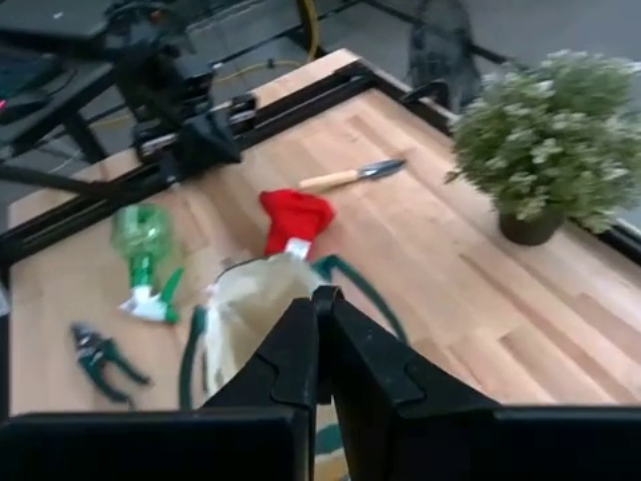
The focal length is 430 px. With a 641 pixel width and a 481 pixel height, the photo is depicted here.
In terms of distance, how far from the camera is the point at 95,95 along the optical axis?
1.03 metres

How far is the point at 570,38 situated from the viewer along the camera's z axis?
98.30 inches

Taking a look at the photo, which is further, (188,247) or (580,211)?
(188,247)

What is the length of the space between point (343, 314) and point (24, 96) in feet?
3.75

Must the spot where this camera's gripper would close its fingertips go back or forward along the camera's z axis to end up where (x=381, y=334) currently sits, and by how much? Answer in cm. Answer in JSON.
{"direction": "back", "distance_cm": 2.6}

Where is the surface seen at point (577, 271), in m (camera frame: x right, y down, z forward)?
(0.297, 0.036, 0.524)

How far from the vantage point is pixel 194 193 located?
2.434 ft

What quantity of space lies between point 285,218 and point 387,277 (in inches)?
6.04

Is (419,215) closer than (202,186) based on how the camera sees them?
Yes

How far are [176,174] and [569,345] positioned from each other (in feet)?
2.05

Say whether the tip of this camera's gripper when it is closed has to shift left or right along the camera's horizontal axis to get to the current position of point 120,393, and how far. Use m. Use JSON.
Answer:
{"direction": "left", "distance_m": 0.241}

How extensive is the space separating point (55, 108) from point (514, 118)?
97.8 centimetres

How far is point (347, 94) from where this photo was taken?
849mm

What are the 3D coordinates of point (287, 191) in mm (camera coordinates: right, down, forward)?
(-47, -68, 603)

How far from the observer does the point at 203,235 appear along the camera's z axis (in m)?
0.67

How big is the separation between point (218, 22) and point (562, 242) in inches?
145.06

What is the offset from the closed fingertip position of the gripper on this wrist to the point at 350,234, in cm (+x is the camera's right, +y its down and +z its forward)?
(3.9, -2.7, 51.0)

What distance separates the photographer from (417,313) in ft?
1.71

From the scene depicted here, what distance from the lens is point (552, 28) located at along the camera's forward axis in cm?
259.1

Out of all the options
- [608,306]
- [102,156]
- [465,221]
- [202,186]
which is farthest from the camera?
[102,156]

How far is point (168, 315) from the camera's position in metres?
0.56

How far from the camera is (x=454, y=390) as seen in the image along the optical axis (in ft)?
0.21

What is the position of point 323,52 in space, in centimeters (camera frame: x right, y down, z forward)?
(1.6, -123.2, 284.3)

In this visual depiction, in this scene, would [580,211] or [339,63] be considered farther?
[339,63]

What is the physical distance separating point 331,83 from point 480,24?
2.36 meters

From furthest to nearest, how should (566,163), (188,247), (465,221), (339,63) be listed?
(339,63)
(188,247)
(465,221)
(566,163)

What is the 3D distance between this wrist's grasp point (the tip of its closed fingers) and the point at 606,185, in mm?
401
